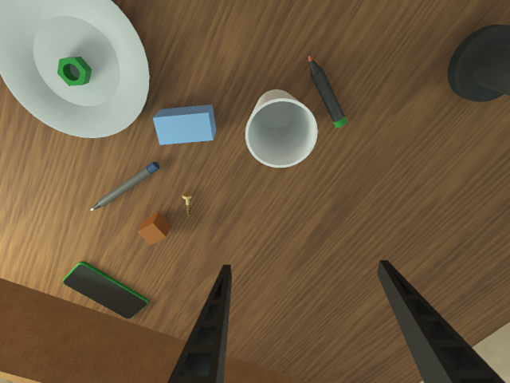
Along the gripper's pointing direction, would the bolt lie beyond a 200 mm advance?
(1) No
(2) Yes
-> 2
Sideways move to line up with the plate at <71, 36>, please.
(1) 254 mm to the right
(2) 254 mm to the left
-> 2
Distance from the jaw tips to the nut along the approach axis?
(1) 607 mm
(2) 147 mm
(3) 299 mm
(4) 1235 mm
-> 3
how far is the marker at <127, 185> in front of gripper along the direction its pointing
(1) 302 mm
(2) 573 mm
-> 1
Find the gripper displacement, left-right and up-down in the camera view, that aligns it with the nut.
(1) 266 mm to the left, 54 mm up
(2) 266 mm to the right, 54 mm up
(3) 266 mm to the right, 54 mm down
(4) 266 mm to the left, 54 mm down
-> 1
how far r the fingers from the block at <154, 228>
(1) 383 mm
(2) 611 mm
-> 1
